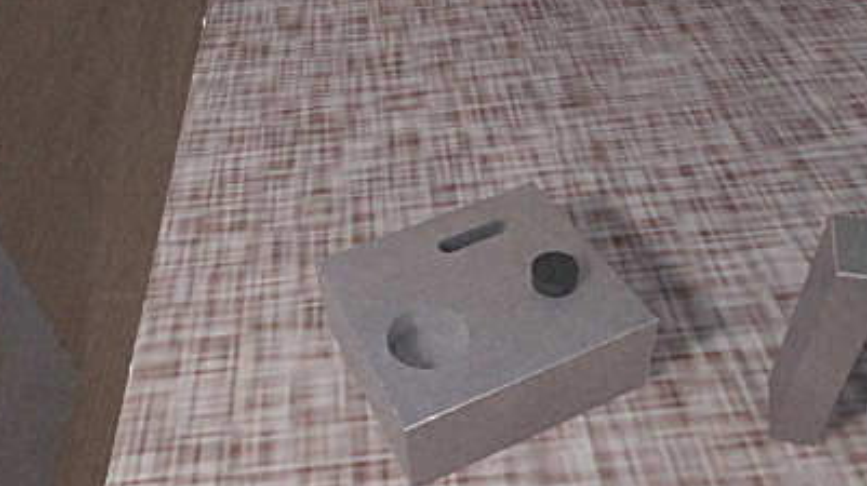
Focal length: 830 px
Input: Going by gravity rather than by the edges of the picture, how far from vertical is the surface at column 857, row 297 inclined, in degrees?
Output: 0
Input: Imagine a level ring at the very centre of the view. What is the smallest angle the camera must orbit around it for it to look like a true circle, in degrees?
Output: 46
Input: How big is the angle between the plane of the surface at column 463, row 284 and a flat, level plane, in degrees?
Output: 0
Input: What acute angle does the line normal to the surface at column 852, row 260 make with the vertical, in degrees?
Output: 0
